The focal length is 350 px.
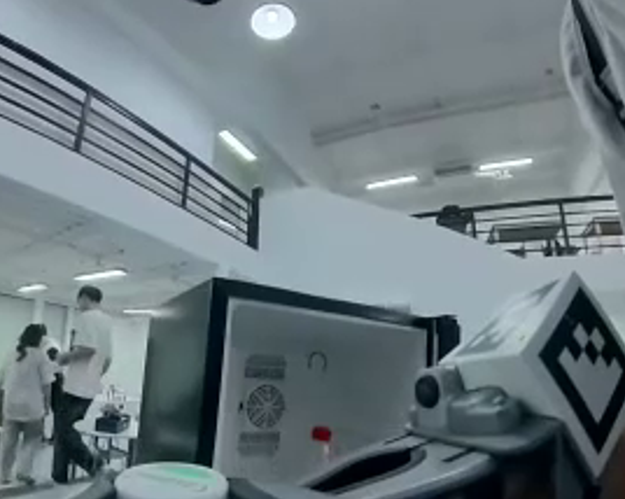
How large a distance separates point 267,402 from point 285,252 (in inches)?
176.22

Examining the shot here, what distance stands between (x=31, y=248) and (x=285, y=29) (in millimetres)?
4273

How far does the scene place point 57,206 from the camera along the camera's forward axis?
7.933ft

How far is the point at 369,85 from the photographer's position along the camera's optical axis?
627.2 cm

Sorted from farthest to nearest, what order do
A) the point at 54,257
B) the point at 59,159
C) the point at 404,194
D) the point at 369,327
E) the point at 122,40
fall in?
the point at 404,194
the point at 54,257
the point at 122,40
the point at 59,159
the point at 369,327

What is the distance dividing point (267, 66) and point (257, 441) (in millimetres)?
6056

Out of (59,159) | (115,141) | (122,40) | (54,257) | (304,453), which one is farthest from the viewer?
(54,257)

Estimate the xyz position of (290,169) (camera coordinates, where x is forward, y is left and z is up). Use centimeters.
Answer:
(702.6, 38.5, 155.5)

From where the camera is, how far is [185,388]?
40.2cm

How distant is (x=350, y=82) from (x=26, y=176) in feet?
17.808

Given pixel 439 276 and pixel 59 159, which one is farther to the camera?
pixel 439 276

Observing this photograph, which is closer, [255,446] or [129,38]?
[255,446]

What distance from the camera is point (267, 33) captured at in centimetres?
417.5

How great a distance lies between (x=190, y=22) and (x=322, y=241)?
138.49 inches

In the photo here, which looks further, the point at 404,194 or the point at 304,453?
the point at 404,194

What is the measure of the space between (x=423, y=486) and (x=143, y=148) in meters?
4.167

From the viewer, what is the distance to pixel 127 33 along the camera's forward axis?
368.5 centimetres

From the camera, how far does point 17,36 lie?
224.1 centimetres

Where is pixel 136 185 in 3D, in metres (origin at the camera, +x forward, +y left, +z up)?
(3.171, 1.659, 0.686)

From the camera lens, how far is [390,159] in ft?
27.065

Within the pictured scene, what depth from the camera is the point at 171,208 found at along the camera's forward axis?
11.908 feet

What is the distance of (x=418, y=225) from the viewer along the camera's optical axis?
455.5 cm

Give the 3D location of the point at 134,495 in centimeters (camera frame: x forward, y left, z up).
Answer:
(7.1, 4.3, -6.6)
